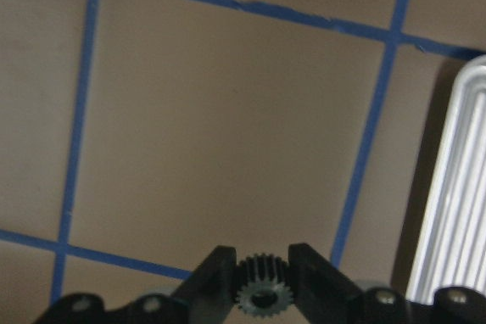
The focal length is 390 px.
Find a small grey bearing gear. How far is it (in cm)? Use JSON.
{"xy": [265, 293], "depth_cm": 14.2}
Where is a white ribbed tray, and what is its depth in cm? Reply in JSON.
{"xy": [459, 251], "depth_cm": 34.4}
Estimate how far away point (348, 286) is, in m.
0.115
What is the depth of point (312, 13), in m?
0.312
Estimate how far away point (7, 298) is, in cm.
37.2
